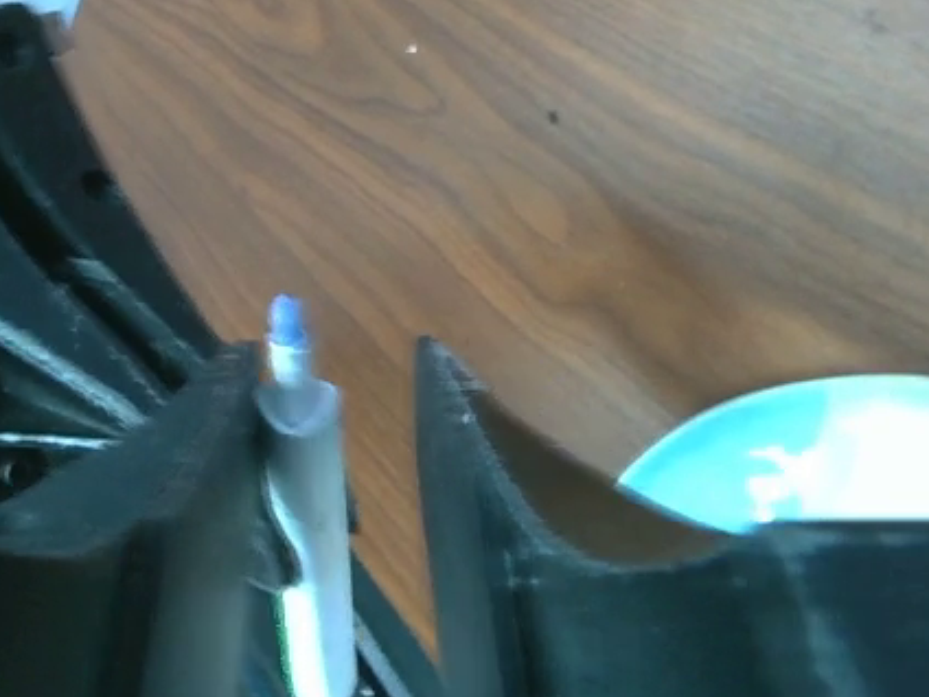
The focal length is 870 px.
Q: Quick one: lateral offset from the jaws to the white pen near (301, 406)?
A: left by 0.2 inches
